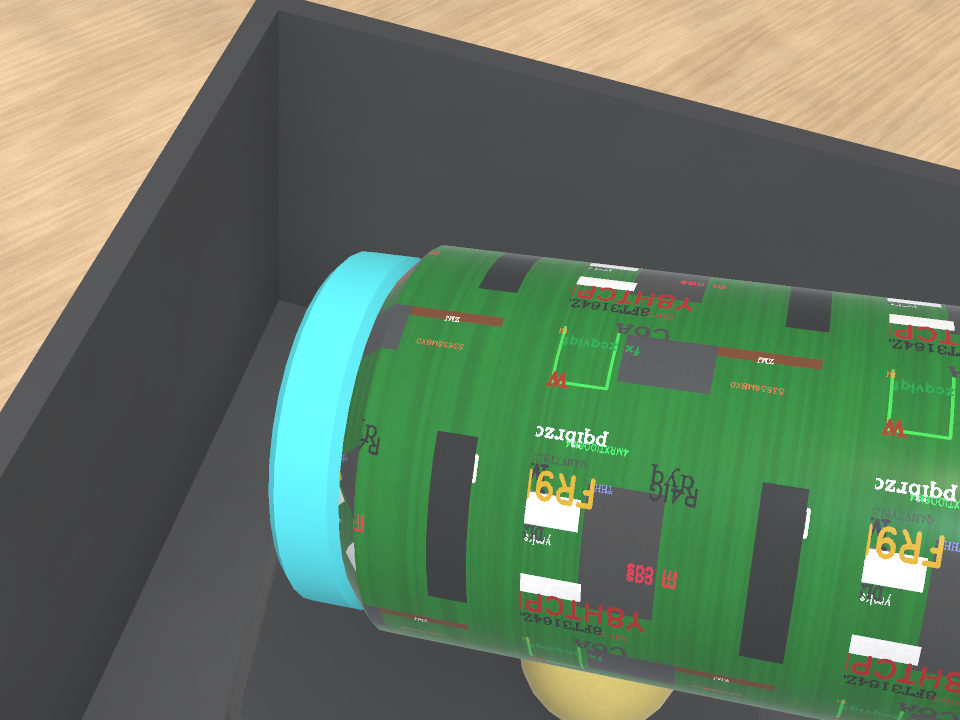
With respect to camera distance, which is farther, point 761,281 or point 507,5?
point 507,5

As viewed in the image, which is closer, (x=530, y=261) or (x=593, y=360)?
(x=593, y=360)

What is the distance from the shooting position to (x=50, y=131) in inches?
17.64

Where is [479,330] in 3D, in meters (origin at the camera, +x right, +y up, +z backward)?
(0.000, 0.006, -0.228)

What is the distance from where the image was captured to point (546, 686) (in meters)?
0.284

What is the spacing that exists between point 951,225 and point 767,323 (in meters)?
0.123

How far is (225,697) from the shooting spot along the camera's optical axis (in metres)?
0.323

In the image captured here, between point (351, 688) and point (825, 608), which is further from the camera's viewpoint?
point (351, 688)

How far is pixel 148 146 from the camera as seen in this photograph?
45.0cm

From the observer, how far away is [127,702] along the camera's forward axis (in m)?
0.318

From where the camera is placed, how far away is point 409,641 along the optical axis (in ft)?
0.978

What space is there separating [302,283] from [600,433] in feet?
0.671

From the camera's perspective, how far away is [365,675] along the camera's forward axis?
0.948 ft

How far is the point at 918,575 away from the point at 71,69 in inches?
15.16

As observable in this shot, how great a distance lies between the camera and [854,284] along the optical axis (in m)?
0.342

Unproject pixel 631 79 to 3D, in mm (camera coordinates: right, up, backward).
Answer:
(64, 119, -511)

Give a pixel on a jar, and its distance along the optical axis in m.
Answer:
[633, 475], 0.213 m

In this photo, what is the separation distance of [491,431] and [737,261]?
152 mm
